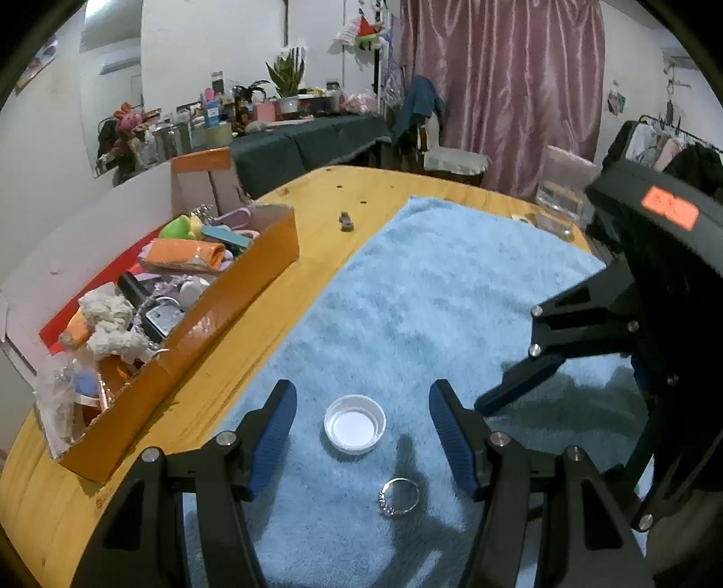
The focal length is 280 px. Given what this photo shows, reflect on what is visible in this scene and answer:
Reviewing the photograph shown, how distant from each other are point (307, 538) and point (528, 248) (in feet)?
1.161

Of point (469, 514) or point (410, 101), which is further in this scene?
point (410, 101)

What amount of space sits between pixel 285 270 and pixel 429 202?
0.225m

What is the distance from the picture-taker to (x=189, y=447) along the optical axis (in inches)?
5.22

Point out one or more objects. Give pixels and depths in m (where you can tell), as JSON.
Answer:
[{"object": "blue towel", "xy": [452, 289], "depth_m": 0.229}, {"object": "white bottle cap", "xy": [355, 423], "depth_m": 0.138}, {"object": "orange cardboard box", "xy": [217, 311], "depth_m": 0.177}, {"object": "bare wooden table", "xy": [316, 198], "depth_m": 0.394}, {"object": "small metal key ring", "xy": [399, 496]}]

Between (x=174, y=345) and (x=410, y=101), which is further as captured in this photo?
(x=410, y=101)

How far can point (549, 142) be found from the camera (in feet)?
5.248

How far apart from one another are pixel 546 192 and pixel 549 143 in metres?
2.193

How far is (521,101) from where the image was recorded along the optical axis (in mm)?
1481

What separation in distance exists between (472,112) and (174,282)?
2.523m

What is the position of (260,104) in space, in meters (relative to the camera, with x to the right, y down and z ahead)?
(-0.455, -0.935, 0.912)

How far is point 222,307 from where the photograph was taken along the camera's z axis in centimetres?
18.1

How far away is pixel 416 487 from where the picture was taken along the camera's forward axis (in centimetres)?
12.0

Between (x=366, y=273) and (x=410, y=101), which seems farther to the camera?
(x=410, y=101)

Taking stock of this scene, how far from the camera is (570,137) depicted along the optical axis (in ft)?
4.849

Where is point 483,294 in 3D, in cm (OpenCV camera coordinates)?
(10.7, -1.7, 22.6)

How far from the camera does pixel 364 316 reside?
0.206 meters

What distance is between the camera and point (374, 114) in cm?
117.3
